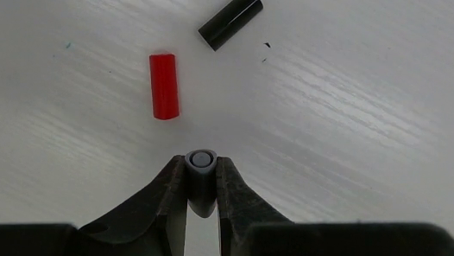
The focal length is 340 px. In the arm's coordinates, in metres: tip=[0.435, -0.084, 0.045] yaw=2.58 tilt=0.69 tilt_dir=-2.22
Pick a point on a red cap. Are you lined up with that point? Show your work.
Red cap: at (162, 64)
Spot straight below the gripper: (202, 162)
Offset right in the image ≈ -0.017 m
Offset up in the image ≈ 0.042 m
Image right, in the arm's axes = (cos(yaw), sin(yaw)) = (cos(2.58), sin(2.58)) = (-0.846, 0.533)
Image up, in the arm's axes = (-sin(yaw), cos(yaw)) = (-0.533, -0.846)
Move = offset right * image right + offset up * image up = -0.017 * (-0.846, 0.533) + 0.042 * (-0.533, -0.846) = (-0.008, -0.045) m
Goal = tip + move = (0.435, -0.084) + (-0.008, -0.045) = (0.427, -0.129) m
Distance to move = sqrt((-0.008)^2 + (-0.045)^2) = 0.046 m
Lined up (within 0.02 m)? 0.046 >= 0.02, so no
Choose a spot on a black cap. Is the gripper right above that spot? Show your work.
Black cap: at (242, 9)
Spot straight below the gripper: (202, 162)
Offset right in the image ≈ 0.020 m
Offset up in the image ≈ 0.067 m
Image right, in the arm's axes = (cos(yaw), sin(yaw)) = (cos(2.58), sin(2.58)) = (-0.846, 0.533)
Image up, in the arm's axes = (-sin(yaw), cos(yaw)) = (-0.533, -0.846)
Move = offset right * image right + offset up * image up = 0.020 * (-0.846, 0.533) + 0.067 * (-0.533, -0.846) = (-0.053, -0.046) m
Goal = tip + move = (0.435, -0.084) + (-0.053, -0.046) = (0.382, -0.130) m
Distance to move = sqrt((-0.053)^2 + (-0.046)^2) = 0.070 m
Lined up (within 0.02 m)? 0.070 >= 0.02, so no
